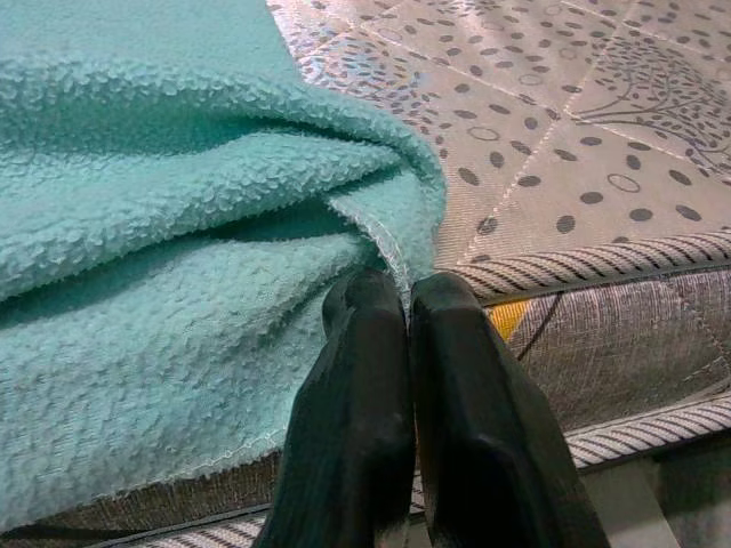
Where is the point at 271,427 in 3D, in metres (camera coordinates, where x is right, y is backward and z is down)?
(-0.019, -0.094, 0.031)

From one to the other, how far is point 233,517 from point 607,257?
12.0 cm

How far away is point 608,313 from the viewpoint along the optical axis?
0.416 feet

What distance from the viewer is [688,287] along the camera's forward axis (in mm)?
131

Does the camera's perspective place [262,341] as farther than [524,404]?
Yes

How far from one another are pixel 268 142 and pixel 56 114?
0.140ft

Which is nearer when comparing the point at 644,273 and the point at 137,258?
the point at 137,258

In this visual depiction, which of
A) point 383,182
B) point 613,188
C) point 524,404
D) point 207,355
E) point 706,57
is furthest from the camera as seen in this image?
point 706,57

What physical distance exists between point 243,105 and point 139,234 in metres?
0.034

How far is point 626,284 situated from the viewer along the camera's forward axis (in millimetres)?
126

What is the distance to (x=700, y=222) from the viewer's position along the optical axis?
137mm

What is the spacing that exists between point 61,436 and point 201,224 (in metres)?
0.042

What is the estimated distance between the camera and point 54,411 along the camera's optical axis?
0.252 feet

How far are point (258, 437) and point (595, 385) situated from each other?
0.338 ft

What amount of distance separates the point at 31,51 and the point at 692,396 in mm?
211

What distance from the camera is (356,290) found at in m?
0.083

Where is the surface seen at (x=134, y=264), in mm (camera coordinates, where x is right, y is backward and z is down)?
(-42, -86, -1)

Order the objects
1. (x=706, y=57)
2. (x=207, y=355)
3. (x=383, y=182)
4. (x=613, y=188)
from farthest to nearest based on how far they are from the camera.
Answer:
(x=706, y=57), (x=613, y=188), (x=383, y=182), (x=207, y=355)

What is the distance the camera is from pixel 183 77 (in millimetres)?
91

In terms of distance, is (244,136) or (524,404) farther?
(244,136)

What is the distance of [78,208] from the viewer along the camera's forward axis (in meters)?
0.081

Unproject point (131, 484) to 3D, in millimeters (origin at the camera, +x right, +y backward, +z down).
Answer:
(-42, -85, 39)

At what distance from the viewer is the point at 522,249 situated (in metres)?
0.118
